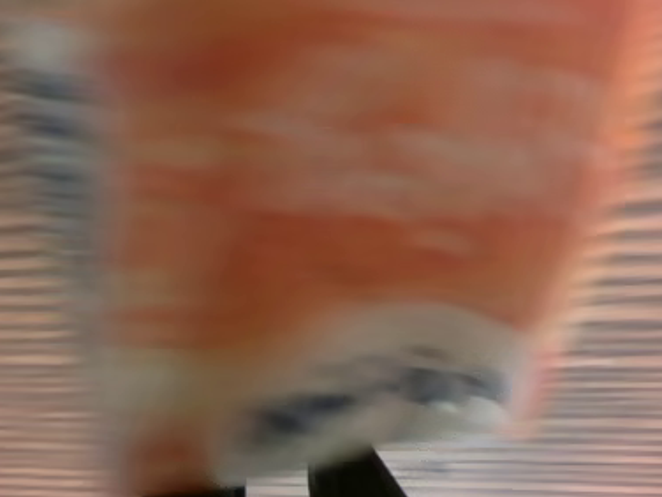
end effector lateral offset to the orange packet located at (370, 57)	Right by 1.2 cm
